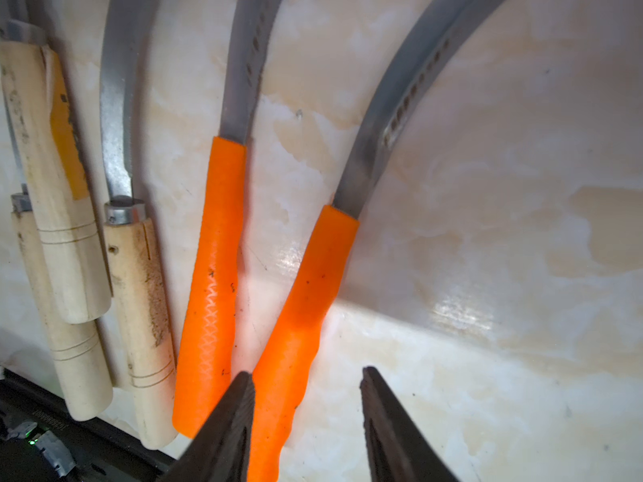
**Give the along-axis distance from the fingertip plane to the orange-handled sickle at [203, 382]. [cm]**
Roughly 2.8 cm.

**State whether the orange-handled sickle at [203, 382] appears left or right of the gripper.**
Going by the photo, left.

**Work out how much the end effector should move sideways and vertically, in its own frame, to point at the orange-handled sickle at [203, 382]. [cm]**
Move the gripper 5.4 cm left and 3.6 cm down.

